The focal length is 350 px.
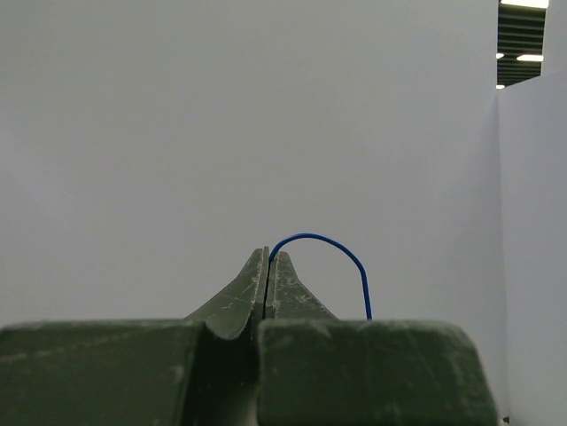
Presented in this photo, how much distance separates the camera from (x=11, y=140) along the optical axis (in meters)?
0.60

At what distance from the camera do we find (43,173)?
623mm

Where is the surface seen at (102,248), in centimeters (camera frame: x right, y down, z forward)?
(-34.9, 5.9, 65.4)

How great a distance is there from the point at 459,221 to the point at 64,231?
0.90m

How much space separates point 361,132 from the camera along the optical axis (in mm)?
789

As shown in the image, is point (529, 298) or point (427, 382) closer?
point (427, 382)

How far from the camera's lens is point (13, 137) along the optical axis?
60.4cm

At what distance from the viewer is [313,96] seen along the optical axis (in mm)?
749

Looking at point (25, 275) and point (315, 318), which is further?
point (25, 275)

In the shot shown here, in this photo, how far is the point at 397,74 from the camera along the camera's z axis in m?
0.80

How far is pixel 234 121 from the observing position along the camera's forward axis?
70.6 cm

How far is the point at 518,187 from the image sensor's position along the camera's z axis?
879mm

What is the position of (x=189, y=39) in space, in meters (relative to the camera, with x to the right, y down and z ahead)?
(-0.188, -0.346, 0.668)

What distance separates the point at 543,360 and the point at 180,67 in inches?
43.63

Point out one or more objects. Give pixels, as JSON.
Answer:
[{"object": "blue wire", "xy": [319, 237]}]

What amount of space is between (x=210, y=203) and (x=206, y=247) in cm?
8.9

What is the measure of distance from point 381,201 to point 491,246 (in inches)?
14.50

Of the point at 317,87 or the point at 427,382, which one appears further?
the point at 317,87
